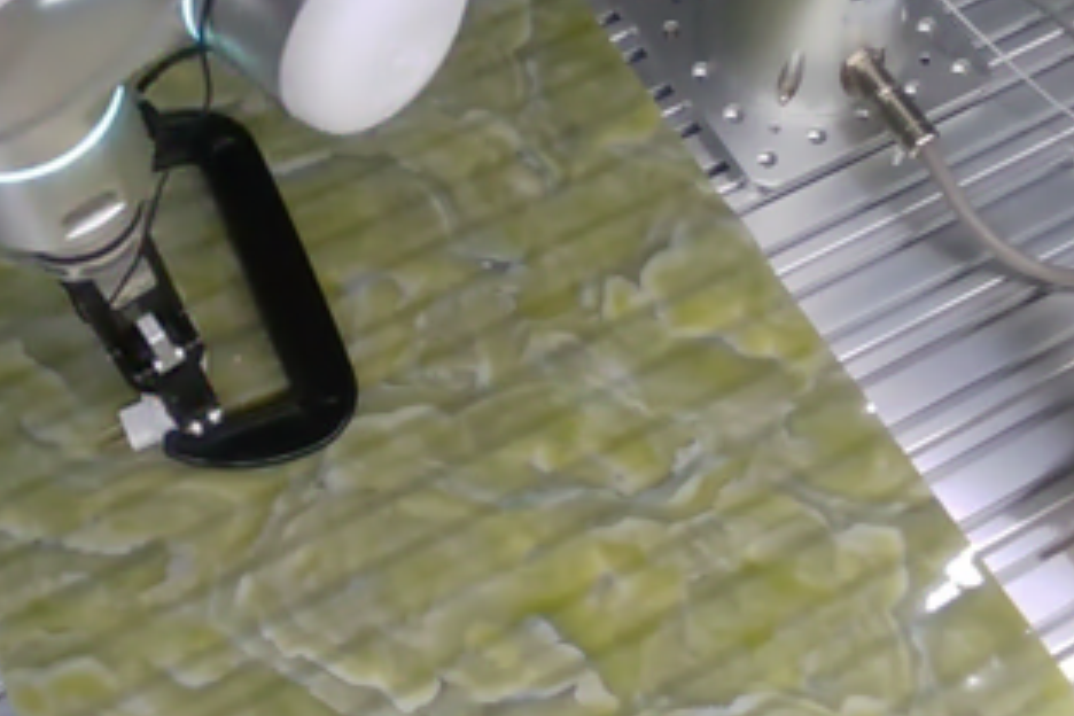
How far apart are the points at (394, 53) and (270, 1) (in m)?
0.055
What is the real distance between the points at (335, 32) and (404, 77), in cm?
5.2
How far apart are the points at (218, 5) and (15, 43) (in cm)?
8.3
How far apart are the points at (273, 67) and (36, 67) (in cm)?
10.0
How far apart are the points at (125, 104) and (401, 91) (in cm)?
15.3
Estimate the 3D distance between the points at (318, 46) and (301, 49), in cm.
0.8
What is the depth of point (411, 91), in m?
0.688
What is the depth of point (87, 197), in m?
0.751
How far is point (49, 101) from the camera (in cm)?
68.2
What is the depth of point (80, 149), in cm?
72.6
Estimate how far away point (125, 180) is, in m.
0.769
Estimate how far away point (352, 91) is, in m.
0.654
